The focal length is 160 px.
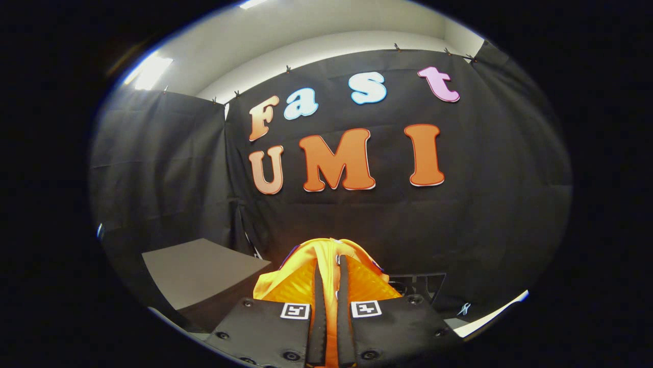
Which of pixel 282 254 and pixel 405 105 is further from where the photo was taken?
pixel 282 254

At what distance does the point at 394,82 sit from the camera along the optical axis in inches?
26.28

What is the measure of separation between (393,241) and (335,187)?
425 mm

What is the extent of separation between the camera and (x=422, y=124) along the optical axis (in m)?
0.645

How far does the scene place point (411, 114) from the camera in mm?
659

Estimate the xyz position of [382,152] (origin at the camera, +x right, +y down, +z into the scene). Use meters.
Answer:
(0.241, -0.188, 0.725)

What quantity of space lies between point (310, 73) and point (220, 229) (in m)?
1.386

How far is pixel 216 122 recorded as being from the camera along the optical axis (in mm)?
963

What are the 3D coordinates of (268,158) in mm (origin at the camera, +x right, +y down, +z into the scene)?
(-393, -204, 959)

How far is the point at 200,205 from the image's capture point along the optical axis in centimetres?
83.8

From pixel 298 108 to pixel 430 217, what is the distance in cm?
99.8

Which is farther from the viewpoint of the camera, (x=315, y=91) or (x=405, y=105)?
(x=315, y=91)

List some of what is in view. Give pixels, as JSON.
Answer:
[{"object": "black cloth wall", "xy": [485, 204]}]

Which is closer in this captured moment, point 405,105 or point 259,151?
point 405,105

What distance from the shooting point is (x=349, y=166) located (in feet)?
2.579

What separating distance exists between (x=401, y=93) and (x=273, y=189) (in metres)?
0.967

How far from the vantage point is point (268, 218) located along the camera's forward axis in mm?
1003

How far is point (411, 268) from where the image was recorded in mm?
687
